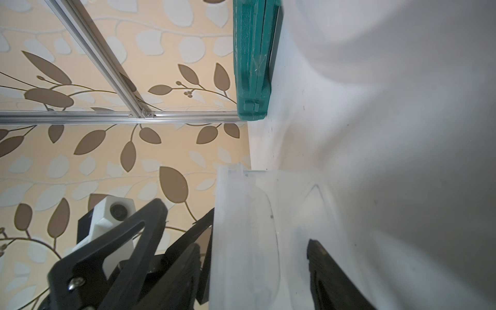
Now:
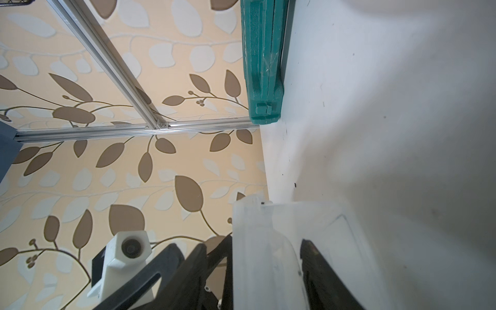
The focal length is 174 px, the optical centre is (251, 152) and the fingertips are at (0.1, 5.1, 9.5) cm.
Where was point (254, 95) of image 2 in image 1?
[243, 92]
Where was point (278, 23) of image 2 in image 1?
[267, 28]
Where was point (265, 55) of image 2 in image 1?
[254, 56]
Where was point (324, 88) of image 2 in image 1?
[305, 94]
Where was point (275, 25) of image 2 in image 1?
[265, 29]
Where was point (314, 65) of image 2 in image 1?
[297, 72]
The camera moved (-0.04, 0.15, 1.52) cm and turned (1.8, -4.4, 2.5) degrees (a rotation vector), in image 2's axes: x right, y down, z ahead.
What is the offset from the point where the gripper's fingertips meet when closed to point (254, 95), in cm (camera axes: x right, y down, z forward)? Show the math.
Match in image 1: (243, 92)
Lens distortion: small
With the camera's turn undone = (243, 92) rotated by (-1.8, 4.4, -2.5) degrees = (254, 98)
Disparity in y = 98 - 95 = 3 px, too small to triangulate
Estimated depth ≈ 26.7 cm
Right of the camera ≈ 0.5 cm
Down from the camera ≈ -8.1 cm
Offset = (right, down, depth) - fingertips = (0.5, -8.1, 26.7) - (0.1, 5.1, 9.5) = (0.4, -13.2, 17.2) cm
Between the fingers? no
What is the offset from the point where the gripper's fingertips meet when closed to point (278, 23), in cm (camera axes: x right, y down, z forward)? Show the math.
Match in image 1: (267, 28)
Lens distortion: small
With the camera's turn undone = (267, 28) rotated by (-1.8, 4.4, -2.5) degrees = (275, 34)
Disparity in y = 34 - 23 = 11 px
Pixels from centre = 34 - 152 = -118 px
Depth = (focal length * move down - pixels from centre * move ahead) / disparity = (174 * 0.15 - (-118) * 1.52) / 11 = (26.1 - (-179.36)) / 11 = 205.46 / 11 = 18.7 cm
Right of the camera ≈ 2.9 cm
Down from the camera ≈ -13.0 cm
Offset = (right, down, depth) - fingertips = (2.9, -13.0, 18.7) - (0.1, 5.1, 9.5) = (2.8, -18.1, 9.2) cm
Between the fingers? no
